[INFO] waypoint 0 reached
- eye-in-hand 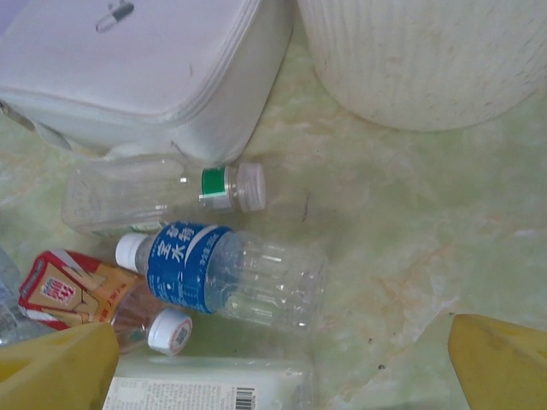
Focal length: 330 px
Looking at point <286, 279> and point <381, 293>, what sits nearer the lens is point <286, 279>.
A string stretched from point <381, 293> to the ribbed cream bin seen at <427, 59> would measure 0.163 m.
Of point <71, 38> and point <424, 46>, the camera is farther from point <71, 38>.
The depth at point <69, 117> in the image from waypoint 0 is 0.284 m.
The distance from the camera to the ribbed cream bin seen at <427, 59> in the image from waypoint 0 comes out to 0.207 m.
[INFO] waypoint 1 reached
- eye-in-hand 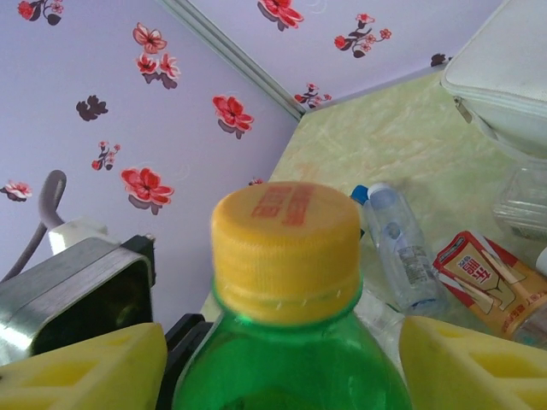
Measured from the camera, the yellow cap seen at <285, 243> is 0.072 m away.
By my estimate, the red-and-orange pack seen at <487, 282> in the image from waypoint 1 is 0.266 m from the camera.
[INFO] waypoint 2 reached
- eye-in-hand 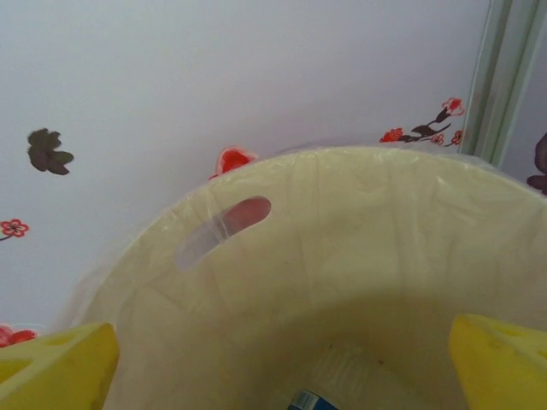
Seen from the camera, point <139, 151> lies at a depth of 0.292 m.
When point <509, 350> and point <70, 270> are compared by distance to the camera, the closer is point <509, 350>.
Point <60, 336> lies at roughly 0.083 m from the camera.
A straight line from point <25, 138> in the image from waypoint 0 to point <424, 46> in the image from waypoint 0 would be 0.445 m long.
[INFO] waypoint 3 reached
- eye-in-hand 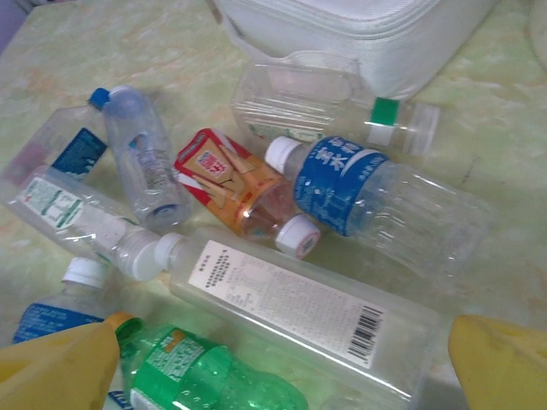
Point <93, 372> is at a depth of 0.083 m.
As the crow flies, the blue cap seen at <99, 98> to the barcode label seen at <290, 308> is 0.331 m.
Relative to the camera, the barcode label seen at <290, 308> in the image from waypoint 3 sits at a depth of 0.197 m.
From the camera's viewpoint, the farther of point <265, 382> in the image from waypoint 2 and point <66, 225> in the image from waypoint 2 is point <265, 382> in the image from waypoint 2.
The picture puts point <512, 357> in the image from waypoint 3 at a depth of 0.068 m.
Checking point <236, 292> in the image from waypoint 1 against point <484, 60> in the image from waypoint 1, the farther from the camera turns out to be point <484, 60> in the image from waypoint 1.
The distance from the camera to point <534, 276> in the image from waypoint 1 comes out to 0.254 m.
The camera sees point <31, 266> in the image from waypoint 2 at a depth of 0.329 m.
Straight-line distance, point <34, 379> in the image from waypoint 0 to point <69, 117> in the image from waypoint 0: 0.277 m.
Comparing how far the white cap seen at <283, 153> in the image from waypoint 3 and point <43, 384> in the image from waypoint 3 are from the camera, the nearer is point <43, 384> in the image from waypoint 3.
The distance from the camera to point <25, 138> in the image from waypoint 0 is 0.402 m.
